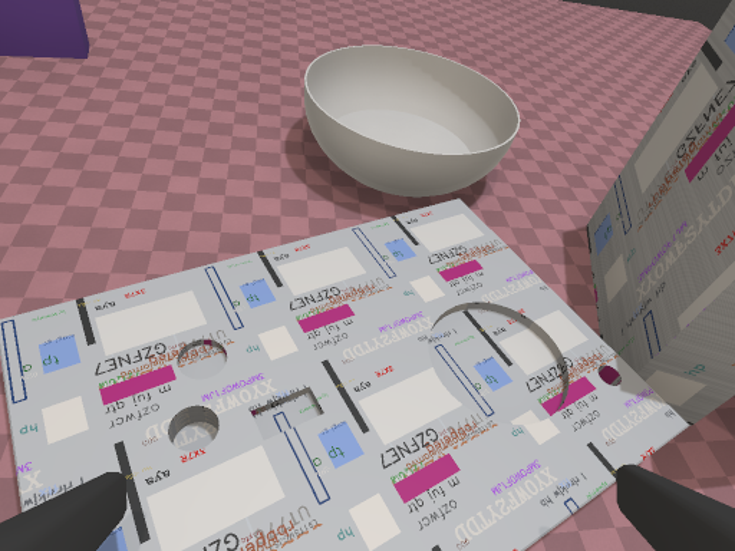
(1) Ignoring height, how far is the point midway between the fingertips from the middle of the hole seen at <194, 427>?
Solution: about 5 cm
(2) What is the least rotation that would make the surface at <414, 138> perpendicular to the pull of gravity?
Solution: about 0 deg
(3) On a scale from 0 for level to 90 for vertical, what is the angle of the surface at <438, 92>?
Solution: about 68 deg
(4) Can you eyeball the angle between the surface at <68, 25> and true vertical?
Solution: about 0 deg
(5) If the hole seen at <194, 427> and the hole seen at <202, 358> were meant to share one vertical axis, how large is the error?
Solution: about 2 cm
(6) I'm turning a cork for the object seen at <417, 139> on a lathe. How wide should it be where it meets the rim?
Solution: about 12 cm
